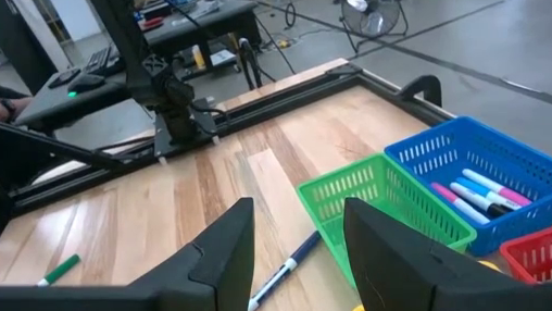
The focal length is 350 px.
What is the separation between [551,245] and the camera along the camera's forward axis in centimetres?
27.6

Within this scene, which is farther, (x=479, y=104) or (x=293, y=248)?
(x=479, y=104)

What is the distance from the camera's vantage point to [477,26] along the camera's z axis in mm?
2981

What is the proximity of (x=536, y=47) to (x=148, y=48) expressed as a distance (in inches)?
109.18

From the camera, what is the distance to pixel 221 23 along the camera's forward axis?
1055 millimetres

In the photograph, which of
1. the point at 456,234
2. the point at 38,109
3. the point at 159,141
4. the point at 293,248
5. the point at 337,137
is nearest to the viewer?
the point at 456,234

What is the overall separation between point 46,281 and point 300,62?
303.5cm

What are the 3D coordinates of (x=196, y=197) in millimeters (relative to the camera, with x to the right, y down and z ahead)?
(-123, 64, 539)

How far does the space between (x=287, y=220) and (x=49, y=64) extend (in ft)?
13.769

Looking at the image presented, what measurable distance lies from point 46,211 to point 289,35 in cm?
363.9

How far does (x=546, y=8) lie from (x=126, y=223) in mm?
3688

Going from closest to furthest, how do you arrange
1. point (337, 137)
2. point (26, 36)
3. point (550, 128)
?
point (337, 137) → point (550, 128) → point (26, 36)

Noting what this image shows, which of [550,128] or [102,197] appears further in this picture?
[550,128]

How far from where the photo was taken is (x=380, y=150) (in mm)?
516

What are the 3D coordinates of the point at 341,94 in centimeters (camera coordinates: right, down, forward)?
(13.0, -12.2, 70.3)

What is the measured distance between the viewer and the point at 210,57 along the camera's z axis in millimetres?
3502

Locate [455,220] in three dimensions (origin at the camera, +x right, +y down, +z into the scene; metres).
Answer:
(0.154, 0.056, 0.307)

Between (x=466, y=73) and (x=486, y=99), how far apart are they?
390 mm

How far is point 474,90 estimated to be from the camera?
86.28 inches

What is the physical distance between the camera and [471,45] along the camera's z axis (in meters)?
2.720

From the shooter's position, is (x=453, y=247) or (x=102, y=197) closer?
(x=453, y=247)

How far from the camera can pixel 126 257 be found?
1.529 feet

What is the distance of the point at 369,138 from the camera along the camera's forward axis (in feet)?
1.796
